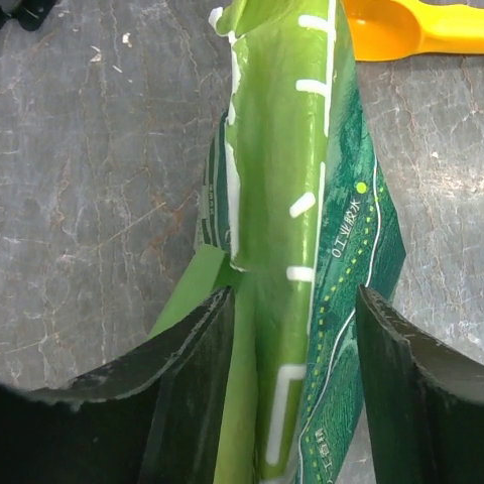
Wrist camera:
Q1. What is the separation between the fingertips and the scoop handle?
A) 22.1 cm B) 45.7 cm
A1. A

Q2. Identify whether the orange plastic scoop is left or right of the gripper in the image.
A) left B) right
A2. B

